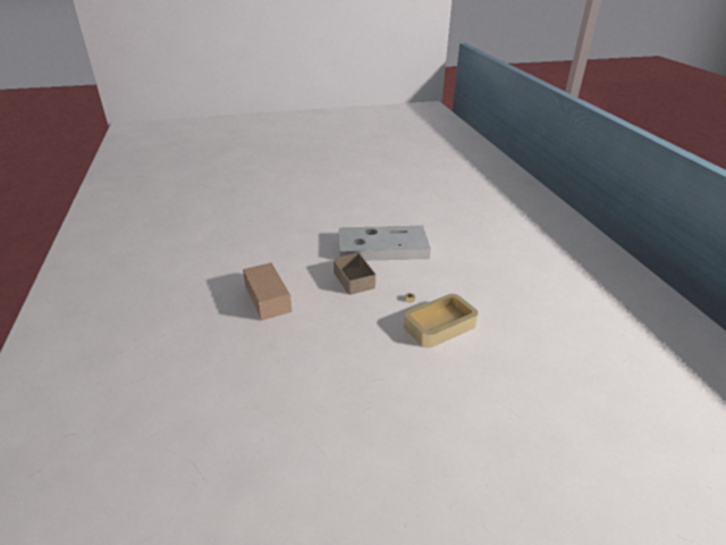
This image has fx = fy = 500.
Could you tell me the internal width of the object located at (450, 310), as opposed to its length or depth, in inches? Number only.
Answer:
2
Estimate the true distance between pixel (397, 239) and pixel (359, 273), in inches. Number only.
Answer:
4
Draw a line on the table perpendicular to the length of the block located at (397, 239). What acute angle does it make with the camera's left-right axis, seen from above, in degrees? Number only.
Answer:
86
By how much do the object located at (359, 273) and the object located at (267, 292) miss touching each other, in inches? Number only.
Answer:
4
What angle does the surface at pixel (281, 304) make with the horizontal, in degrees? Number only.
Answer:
90
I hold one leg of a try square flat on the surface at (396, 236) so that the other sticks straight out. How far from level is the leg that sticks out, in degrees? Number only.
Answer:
88
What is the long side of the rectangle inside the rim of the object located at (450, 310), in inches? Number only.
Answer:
3
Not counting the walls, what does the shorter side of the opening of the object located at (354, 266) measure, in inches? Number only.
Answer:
2
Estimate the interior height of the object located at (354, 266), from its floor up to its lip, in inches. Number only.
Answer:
1
